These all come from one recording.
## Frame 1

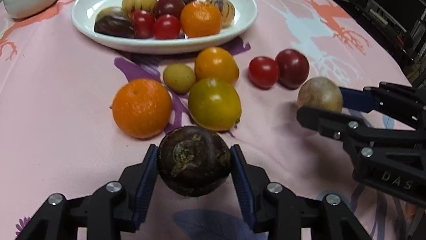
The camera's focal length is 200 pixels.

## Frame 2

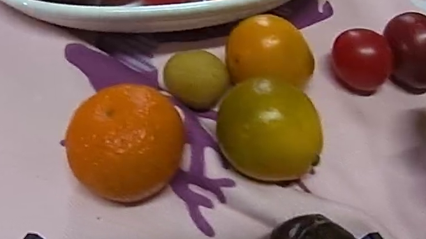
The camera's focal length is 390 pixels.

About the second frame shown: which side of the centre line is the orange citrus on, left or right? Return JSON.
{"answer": "left"}
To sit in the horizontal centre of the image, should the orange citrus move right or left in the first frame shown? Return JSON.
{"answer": "right"}
